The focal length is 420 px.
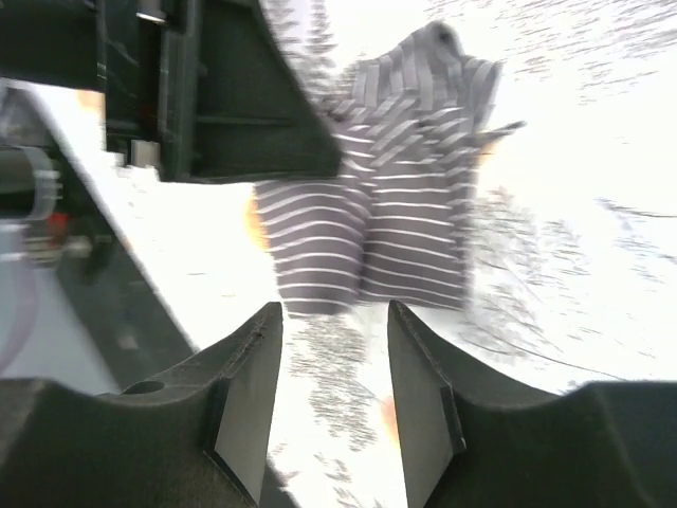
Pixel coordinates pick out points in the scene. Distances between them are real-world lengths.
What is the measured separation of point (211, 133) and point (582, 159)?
145 millimetres

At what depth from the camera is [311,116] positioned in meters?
0.18

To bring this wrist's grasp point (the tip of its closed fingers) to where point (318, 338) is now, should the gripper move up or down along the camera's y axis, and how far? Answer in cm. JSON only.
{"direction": "down", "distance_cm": 2.7}

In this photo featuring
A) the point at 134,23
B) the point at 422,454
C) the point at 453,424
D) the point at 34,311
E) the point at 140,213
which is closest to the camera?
the point at 453,424

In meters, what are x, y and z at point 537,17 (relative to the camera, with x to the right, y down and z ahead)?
(0.080, -0.097, 0.166)

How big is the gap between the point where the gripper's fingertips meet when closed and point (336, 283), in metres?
0.04

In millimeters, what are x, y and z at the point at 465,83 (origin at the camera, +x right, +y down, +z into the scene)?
(55, -76, 178)

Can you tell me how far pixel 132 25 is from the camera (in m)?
0.12

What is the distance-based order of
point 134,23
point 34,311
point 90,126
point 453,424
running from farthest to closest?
point 34,311
point 90,126
point 134,23
point 453,424

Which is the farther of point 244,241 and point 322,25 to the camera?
point 244,241

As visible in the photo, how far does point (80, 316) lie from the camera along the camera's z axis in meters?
0.38

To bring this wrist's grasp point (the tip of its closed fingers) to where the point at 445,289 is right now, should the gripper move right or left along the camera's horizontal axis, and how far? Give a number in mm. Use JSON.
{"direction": "right", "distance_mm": 51}

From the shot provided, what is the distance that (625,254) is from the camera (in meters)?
0.16

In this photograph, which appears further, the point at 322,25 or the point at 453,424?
the point at 322,25

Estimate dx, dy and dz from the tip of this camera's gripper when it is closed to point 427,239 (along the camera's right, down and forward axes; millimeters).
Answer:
(42, -28, 39)

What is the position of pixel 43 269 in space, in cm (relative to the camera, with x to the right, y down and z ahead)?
(-29.0, 1.0, 40.4)

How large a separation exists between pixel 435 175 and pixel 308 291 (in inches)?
3.00

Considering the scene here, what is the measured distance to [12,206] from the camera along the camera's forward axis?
13.22 inches

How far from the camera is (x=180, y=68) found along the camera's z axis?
128 mm

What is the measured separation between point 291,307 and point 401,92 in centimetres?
11.2

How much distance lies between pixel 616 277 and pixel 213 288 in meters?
0.23

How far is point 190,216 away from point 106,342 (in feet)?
0.54

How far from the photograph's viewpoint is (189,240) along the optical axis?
0.29m

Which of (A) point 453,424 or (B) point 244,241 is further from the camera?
(B) point 244,241

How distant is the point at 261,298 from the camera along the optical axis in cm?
26.0

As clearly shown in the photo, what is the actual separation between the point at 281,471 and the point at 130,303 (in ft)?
0.59

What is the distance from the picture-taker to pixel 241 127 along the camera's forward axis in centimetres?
16.0
